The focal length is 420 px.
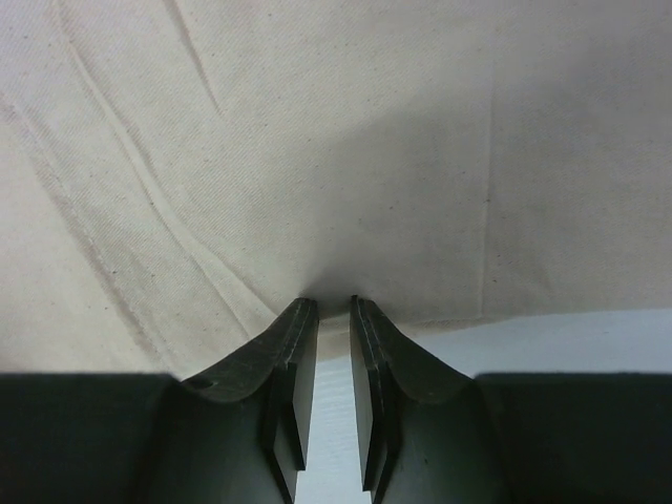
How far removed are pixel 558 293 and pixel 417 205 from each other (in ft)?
0.190

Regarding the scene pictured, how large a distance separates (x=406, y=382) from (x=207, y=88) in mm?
97

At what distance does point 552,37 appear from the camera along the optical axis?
103 millimetres

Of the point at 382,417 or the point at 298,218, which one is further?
the point at 298,218

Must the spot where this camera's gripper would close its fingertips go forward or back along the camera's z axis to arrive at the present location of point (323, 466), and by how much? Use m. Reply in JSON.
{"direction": "forward", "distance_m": 0.049}

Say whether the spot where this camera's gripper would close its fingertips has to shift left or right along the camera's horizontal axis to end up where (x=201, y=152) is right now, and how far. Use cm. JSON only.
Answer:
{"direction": "left", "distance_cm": 3.8}

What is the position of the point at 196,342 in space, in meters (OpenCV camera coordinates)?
(-0.056, 0.037, 0.167)

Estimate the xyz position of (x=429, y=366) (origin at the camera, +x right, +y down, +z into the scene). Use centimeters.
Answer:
(1.9, 2.3, 8.3)

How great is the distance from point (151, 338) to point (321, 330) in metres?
0.072

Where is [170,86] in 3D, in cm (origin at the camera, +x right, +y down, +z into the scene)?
(-4.7, -4.8, 11.9)

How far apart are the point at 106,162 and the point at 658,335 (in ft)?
0.642

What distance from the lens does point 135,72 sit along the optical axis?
0.118 metres

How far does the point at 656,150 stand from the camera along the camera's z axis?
0.371 ft

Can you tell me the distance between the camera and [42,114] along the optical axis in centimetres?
12.8

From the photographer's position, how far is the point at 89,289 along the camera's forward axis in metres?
0.160

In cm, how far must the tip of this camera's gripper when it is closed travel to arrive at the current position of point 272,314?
2.2

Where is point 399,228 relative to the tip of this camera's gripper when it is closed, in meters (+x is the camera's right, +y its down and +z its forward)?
(0.024, -0.026, -0.016)

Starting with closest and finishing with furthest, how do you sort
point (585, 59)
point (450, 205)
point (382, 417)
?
point (382, 417), point (585, 59), point (450, 205)

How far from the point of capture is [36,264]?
0.515 feet

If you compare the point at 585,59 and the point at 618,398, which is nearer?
the point at 618,398

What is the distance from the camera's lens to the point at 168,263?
15.0 cm

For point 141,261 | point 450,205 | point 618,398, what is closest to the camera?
point 618,398

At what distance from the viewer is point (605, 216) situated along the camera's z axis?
0.124 m

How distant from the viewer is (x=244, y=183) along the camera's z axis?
0.131m

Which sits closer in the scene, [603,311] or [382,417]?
[382,417]

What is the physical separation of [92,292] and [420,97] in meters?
0.140

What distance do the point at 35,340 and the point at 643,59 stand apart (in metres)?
0.237
